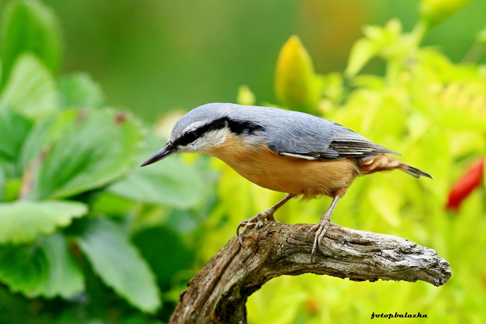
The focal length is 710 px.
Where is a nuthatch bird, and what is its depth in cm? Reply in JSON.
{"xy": [281, 154], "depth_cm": 32.8}
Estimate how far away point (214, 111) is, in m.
0.326
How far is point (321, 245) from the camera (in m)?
0.303
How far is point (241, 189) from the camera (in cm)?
45.4
